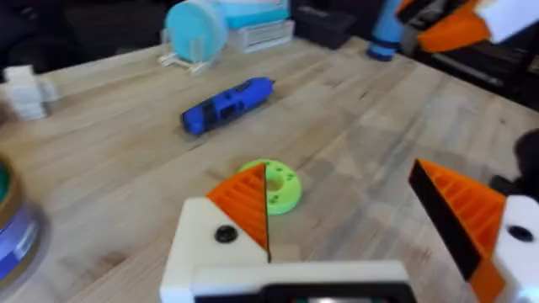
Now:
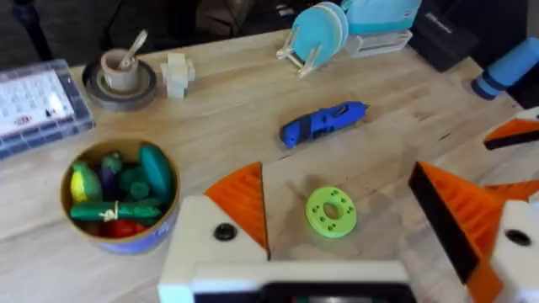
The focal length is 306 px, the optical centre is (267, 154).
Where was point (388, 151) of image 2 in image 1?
[313, 118]
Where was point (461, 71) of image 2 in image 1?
[353, 46]
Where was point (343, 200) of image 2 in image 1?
[278, 169]
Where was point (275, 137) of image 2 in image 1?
[178, 131]
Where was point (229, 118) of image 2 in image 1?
[113, 126]
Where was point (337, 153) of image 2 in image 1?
[257, 131]
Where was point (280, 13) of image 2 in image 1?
hidden
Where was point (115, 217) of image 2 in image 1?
out of view
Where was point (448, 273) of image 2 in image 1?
[427, 212]
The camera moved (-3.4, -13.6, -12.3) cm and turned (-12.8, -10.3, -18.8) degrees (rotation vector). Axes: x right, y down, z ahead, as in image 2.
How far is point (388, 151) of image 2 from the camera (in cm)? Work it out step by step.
In image 1: (313, 118)
Lens distortion: small
Without the rotation = (313, 118) rotated by (12.8, 10.3, 18.8) degrees = (397, 72)
Disparity in y = 72 - 151 = -79 px
Pixels from centre = 72 - 154 = -82 px
Depth = (focal length * move down - pixels from centre * move ahead) / disparity = (306 * (-13.6) - (-82) * (-12.3)) / (-79) = (-4161.6 - 1008.6) / (-79) = -5170.2 / (-79) = 65.4 cm
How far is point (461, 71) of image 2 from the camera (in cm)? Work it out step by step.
In image 1: (353, 46)
Lens distortion: small
Without the rotation = (353, 46) rotated by (12.8, 10.3, 18.8) degrees = (479, 1)
Disparity in y = 1 - 71 = -70 px
Pixels from centre = 1 - 154 = -153 px
Depth = (focal length * move down - pixels from centre * move ahead) / disparity = (306 * (-13.6) - (-153) * (-12.3)) / (-70) = (-4161.6 - 1881.9) / (-70) = -6043.5 / (-70) = 86.3 cm
